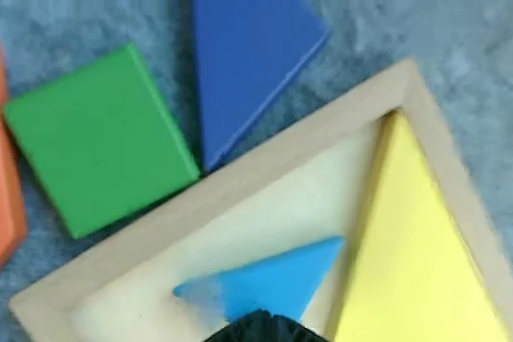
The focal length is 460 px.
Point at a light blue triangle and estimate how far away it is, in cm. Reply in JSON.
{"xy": [279, 284], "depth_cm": 12.7}
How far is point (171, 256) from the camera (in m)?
0.124
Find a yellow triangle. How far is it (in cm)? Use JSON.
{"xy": [418, 317], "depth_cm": 13.3}
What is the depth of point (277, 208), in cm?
12.8
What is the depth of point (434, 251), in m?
0.131
